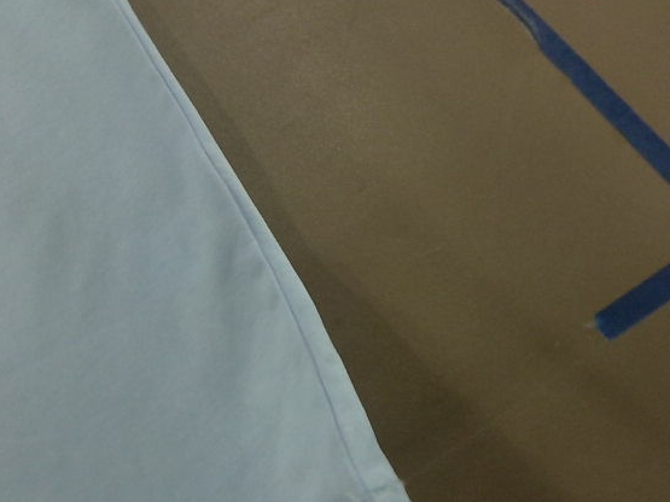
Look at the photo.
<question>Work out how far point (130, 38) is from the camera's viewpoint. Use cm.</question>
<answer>About 26.4 cm.</answer>
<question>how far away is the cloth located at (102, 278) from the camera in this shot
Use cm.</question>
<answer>It's roughly 22.9 cm from the lens.</answer>
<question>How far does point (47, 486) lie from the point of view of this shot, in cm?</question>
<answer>Close to 20.6 cm.</answer>
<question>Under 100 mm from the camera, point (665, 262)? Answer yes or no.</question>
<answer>No.</answer>
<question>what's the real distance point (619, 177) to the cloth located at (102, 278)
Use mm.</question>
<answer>206 mm or so.</answer>
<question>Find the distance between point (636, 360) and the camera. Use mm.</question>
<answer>Close to 188 mm.</answer>
